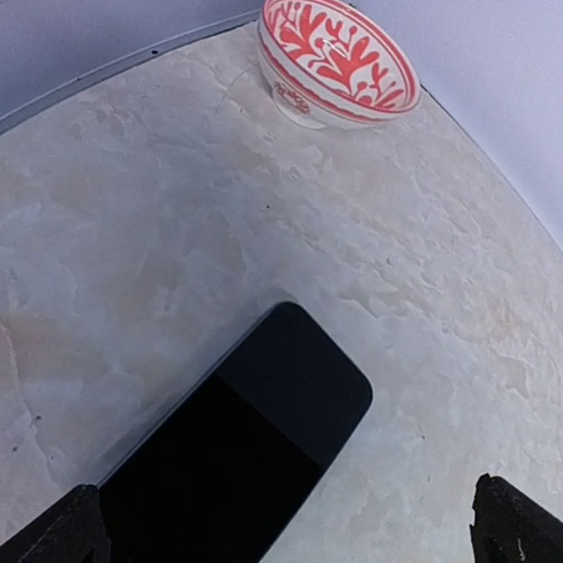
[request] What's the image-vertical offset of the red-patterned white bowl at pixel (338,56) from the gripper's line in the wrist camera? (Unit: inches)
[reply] up: 5
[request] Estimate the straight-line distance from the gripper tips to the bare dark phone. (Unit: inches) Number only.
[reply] 3
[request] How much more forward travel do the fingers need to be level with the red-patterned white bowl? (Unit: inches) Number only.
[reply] 11
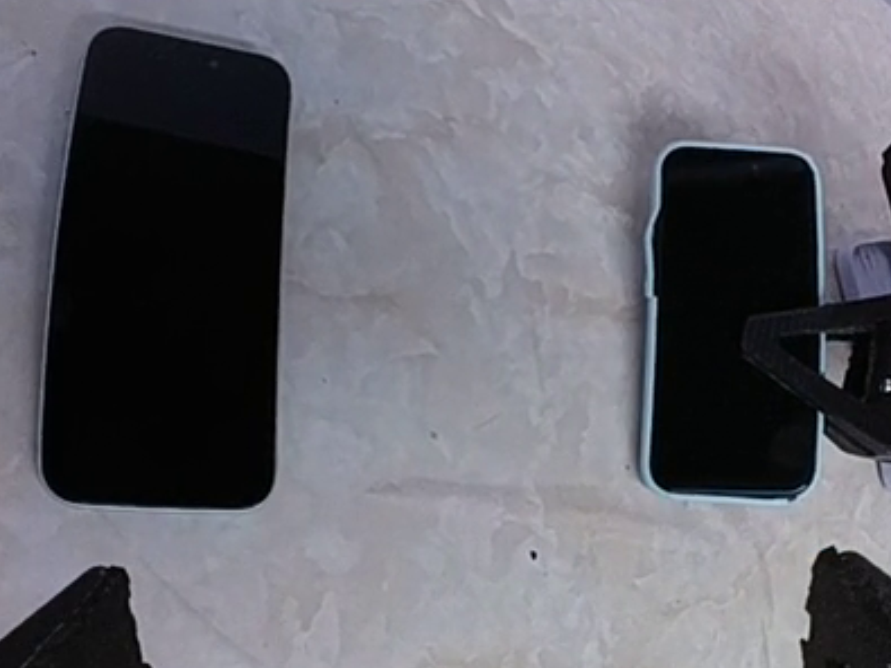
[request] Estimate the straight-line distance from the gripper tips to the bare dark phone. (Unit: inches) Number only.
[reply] 6
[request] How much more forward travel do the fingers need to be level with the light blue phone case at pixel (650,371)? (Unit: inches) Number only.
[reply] 8
